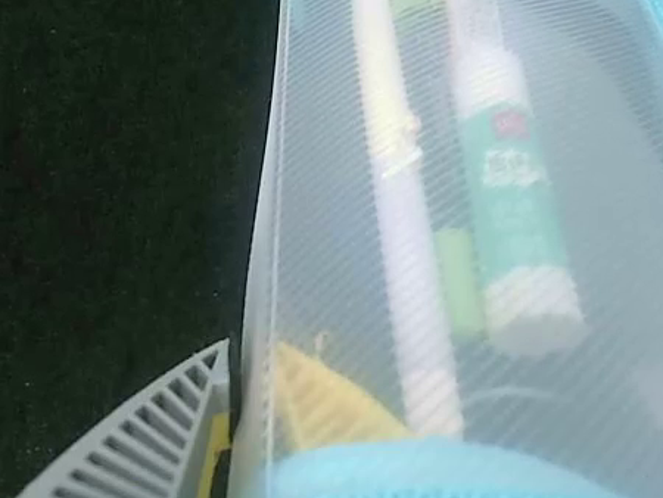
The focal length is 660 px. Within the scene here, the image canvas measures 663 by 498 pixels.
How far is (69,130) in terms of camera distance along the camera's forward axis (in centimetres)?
20.6

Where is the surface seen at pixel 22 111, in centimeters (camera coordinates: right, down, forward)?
(-9.5, -4.2, 20.7)

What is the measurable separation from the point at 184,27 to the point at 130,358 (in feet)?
0.36

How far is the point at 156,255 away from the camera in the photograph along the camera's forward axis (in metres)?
0.19

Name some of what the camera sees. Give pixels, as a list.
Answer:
- white marker (398, 218)
- green marker (509, 205)

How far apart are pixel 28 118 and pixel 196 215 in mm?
61

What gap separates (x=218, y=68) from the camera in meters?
0.22

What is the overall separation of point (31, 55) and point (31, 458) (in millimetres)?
123

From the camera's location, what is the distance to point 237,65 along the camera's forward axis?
21.7 cm

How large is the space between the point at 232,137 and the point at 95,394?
87mm

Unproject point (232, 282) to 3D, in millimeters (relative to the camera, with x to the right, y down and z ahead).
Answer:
(-29, 10, 195)

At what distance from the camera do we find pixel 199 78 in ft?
0.70

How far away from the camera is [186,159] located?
0.20m

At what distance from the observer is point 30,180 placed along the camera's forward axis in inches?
7.89

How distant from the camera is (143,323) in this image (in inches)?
7.30
